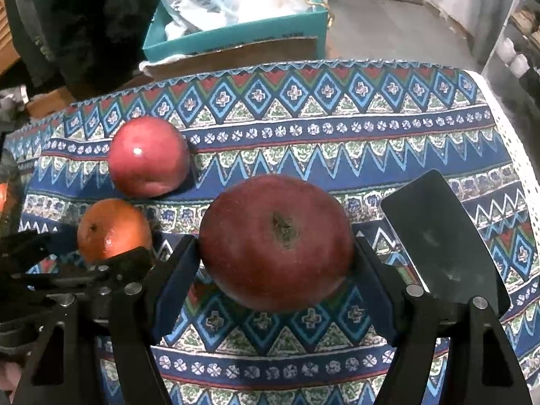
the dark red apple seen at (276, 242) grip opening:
69 millimetres
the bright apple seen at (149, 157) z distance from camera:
162 millimetres
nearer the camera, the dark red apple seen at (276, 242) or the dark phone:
the dark red apple
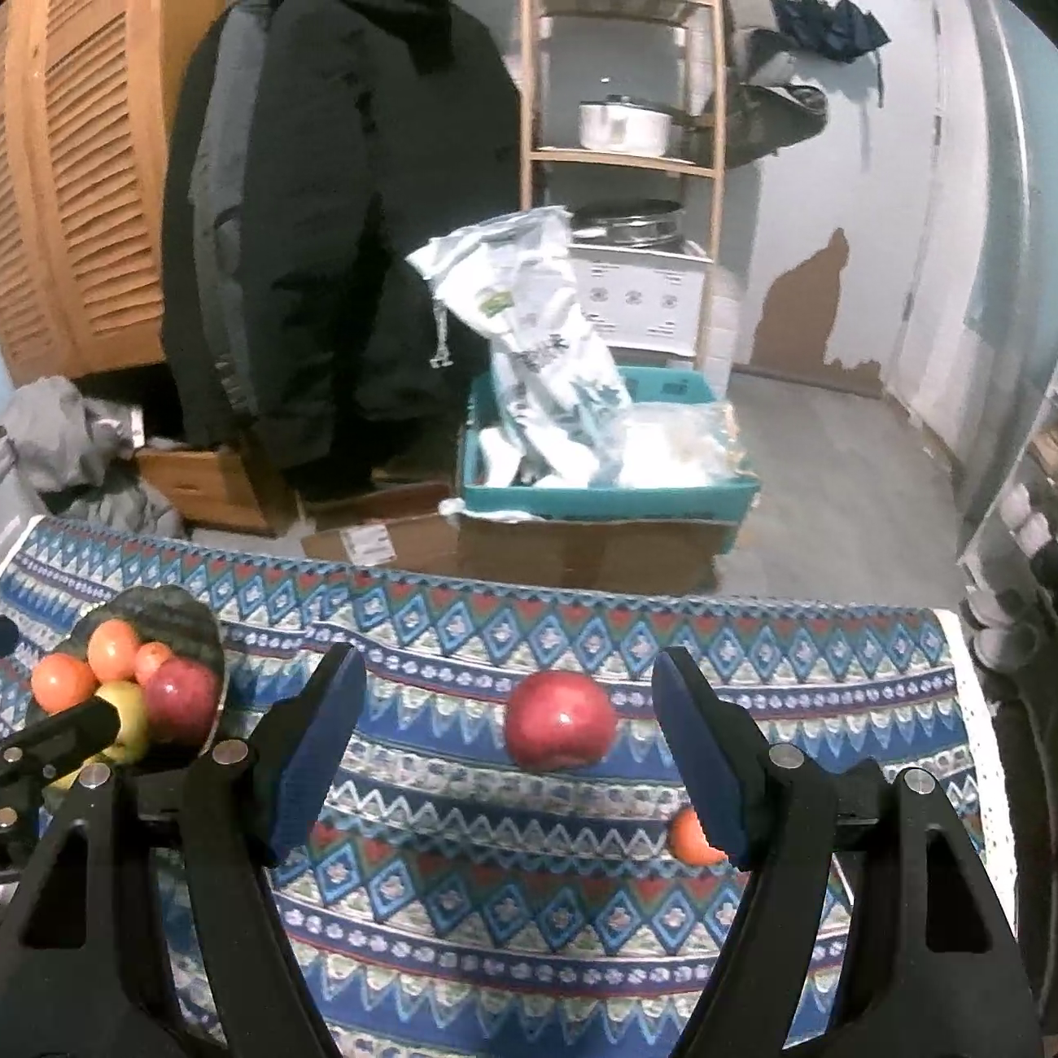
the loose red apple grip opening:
69 millimetres
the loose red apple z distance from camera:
278 millimetres
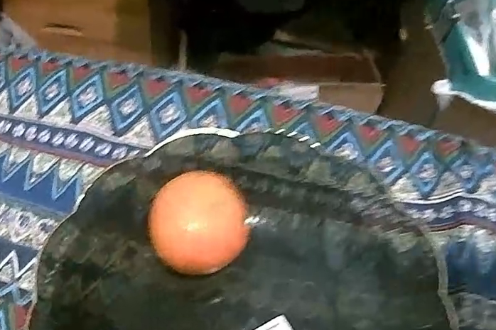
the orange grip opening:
61 millimetres
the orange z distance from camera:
253 millimetres
